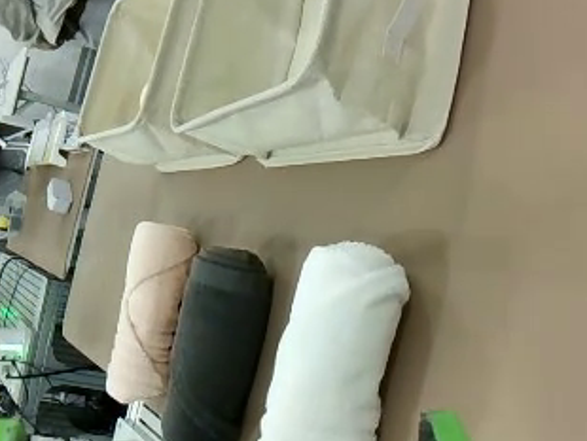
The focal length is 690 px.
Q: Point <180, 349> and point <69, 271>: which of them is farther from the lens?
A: Point <69, 271>
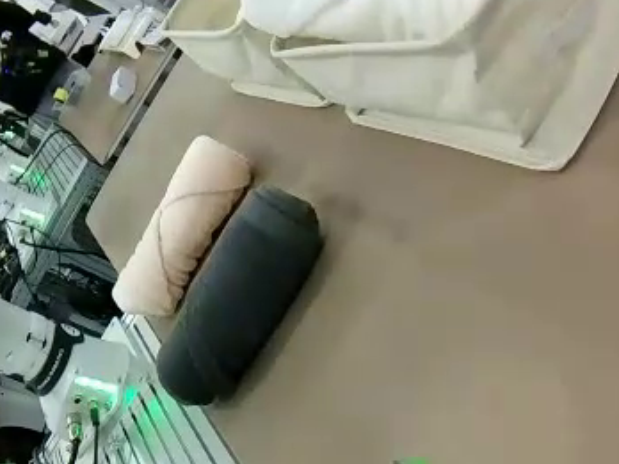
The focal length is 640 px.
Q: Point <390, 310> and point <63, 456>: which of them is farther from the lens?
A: Point <63, 456>
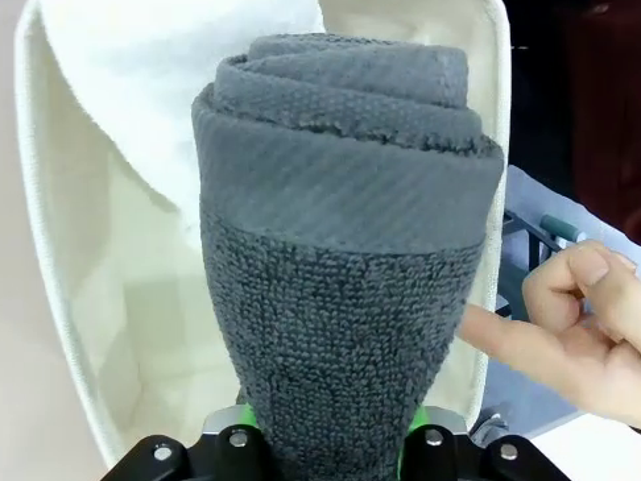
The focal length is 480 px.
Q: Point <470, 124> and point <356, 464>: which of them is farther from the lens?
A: Point <356, 464>
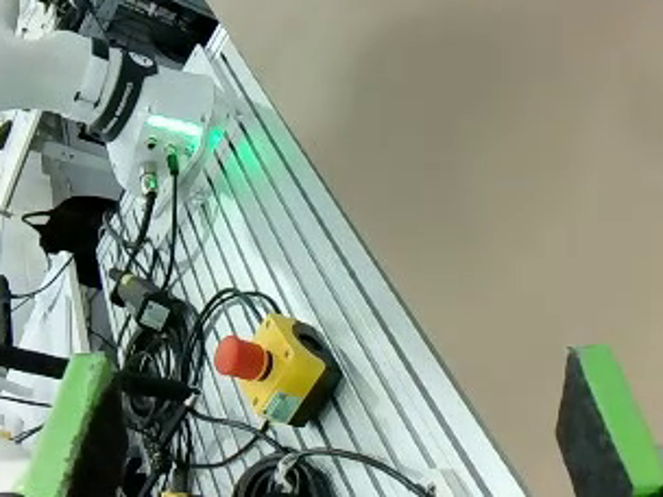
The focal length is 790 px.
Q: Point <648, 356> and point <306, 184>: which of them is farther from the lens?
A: Point <306, 184>
